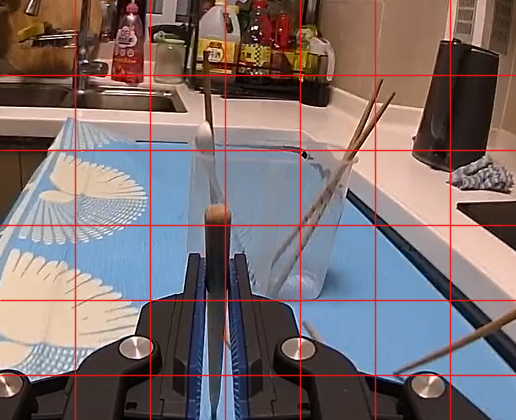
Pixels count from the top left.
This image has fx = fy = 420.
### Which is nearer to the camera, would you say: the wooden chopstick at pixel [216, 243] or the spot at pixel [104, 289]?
The closer one is the wooden chopstick at pixel [216, 243].

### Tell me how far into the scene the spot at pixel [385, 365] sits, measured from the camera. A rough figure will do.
The spot at pixel [385, 365] sits about 354 millimeters away.

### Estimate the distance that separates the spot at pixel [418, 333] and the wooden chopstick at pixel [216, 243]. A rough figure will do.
The distance is about 353 millimeters.

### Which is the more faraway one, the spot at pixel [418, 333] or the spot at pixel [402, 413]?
I think the spot at pixel [418, 333].

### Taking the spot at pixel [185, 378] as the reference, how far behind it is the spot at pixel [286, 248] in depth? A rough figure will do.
Close to 331 millimeters.

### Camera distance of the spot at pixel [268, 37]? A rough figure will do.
Depth: 1186 millimeters.

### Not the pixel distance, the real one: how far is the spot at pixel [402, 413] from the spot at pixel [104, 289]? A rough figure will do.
I get 372 millimeters.

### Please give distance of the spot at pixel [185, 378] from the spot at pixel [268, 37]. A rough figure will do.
About 1238 millimeters, straight-line.

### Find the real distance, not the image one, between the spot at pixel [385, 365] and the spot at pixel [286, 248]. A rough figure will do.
147 millimeters or so.

